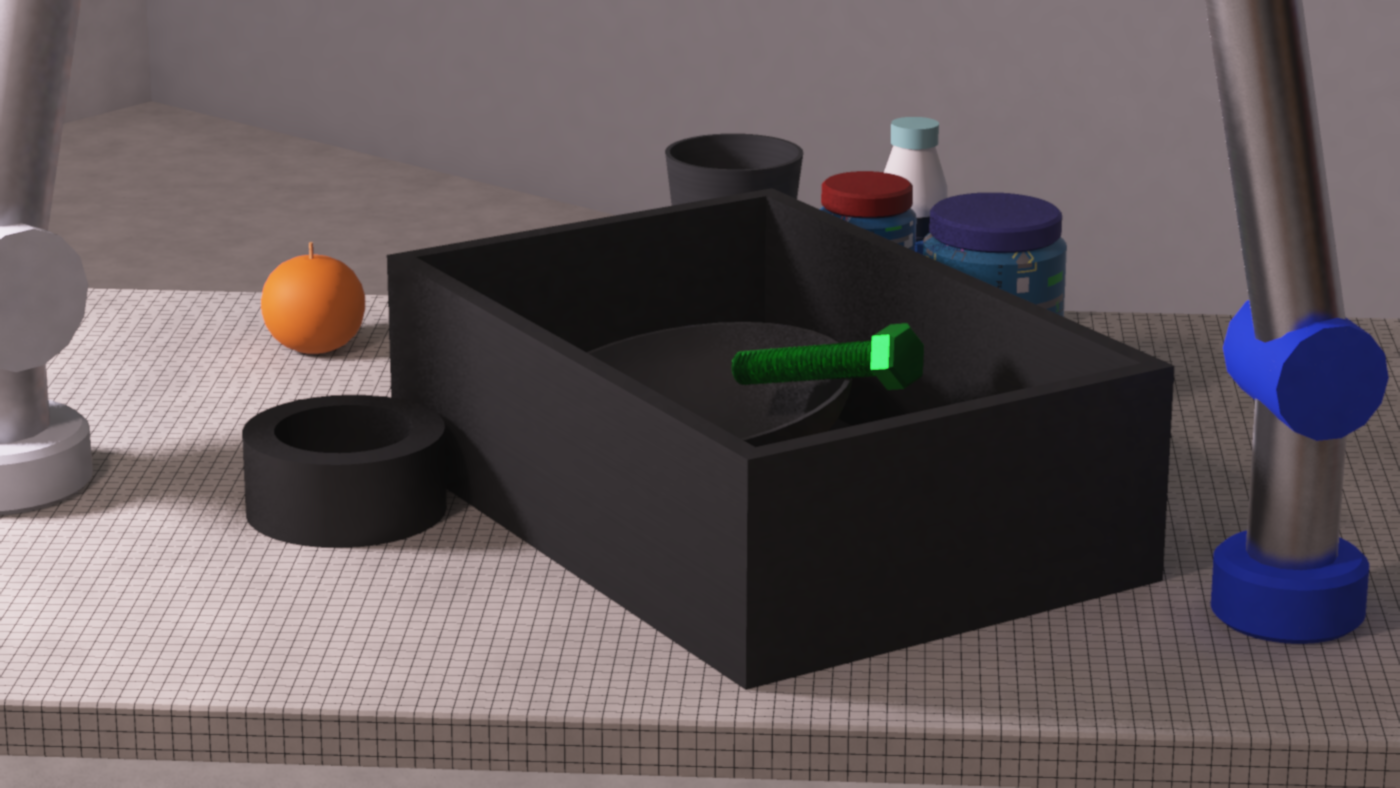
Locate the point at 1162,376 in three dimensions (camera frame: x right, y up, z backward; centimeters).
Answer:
(23.7, 0.9, -169.2)

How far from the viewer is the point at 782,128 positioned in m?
4.946

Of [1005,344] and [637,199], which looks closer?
[1005,344]

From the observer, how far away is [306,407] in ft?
6.040

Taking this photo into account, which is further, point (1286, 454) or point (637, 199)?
point (637, 199)

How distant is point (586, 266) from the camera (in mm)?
1928

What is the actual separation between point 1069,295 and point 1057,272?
111.07 inches

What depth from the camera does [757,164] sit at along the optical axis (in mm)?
2143

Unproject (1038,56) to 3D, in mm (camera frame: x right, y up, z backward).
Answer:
(473, 472, -4612)

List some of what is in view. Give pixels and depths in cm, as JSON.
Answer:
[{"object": "bolt", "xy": [838, 361], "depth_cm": 180.7}]

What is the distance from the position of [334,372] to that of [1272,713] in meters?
0.699

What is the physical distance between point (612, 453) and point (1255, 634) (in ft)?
1.106

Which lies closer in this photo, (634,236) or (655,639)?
(655,639)

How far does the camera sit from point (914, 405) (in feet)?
6.183

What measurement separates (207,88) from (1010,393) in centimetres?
426.4

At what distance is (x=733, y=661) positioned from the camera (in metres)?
1.611

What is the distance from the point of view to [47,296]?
1.800 meters

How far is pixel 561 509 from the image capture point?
1739 mm
